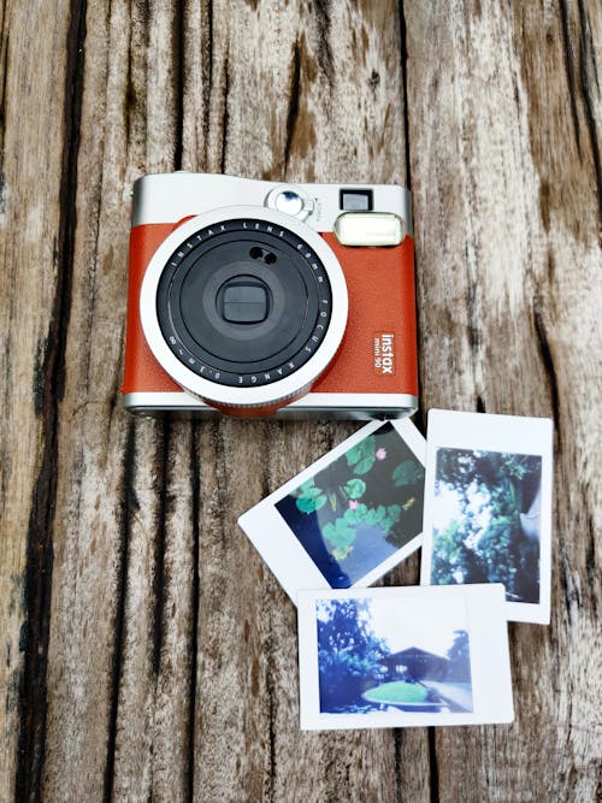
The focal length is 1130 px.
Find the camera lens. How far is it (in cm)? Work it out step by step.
Pixel: (243, 307)
Endpoints: (145, 273), (340, 338)
Apparent size = √((340 - 145)² + (338 - 273)²) = 206 px
True size ≈ 7.8 cm
Depth = focal length × true size / apparent size = 1130 × 7.8 / 206 = 42.8 cm
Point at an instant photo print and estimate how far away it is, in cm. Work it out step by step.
Pixel: (402, 656)
Endpoints: (299, 659), (508, 656)
Apparent size = √((508 - 299)² + (659 - 656)²) = 209 px
True size ≈ 8.4 cm
Depth = focal length × true size / apparent size = 1130 × 8.4 / 209 = 45.4 cm
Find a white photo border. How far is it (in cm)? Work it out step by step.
Pixel: (480, 657)
Endpoints: (300, 669), (507, 650)
Apparent size = √((507 - 300)² + (669 - 650)²) = 208 px
True size ≈ 8.4 cm
Depth = focal length × true size / apparent size = 1130 × 8.4 / 208 = 45.6 cm
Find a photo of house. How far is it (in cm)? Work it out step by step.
Pixel: (393, 656)
Endpoints: (318, 649), (470, 665)
Apparent size = √((470 - 318)² + (665 - 649)²) = 153 px
True size ≈ 6.1 cm
Depth = focal length × true size / apparent size = 1130 × 6.1 / 153 = 45.1 cm
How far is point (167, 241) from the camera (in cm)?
42.8
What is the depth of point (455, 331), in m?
0.480
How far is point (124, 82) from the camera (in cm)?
49.5
